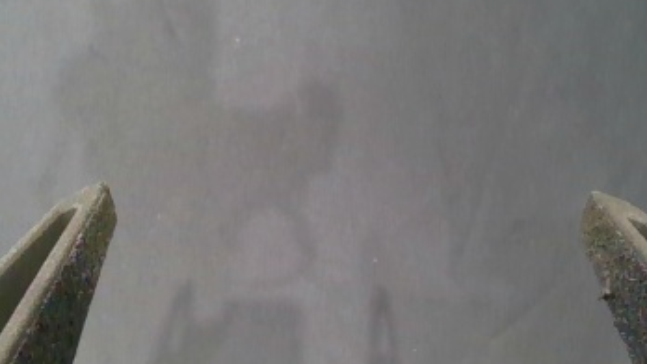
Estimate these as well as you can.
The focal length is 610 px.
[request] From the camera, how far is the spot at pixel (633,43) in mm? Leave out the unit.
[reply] 381
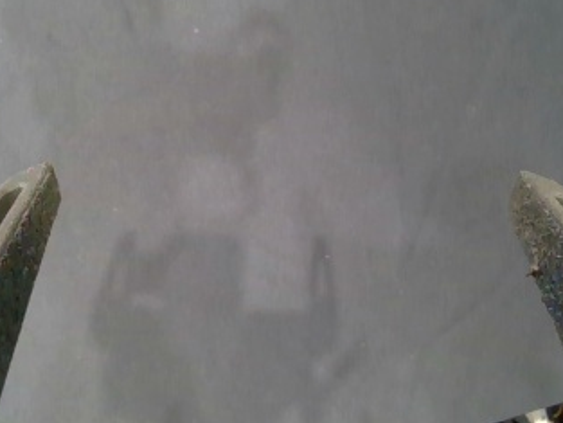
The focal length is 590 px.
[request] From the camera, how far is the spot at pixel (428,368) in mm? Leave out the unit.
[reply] 345
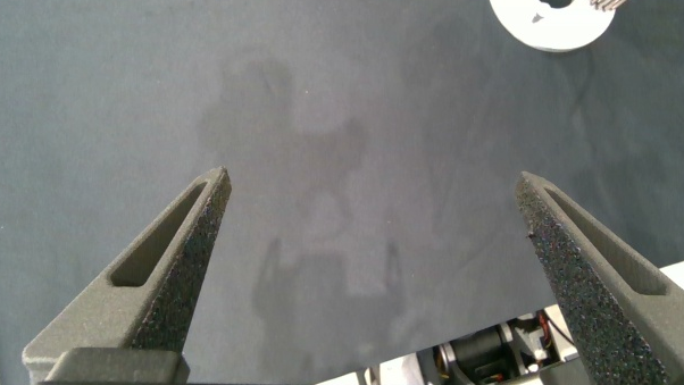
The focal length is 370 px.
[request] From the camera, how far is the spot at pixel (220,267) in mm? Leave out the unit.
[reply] 330
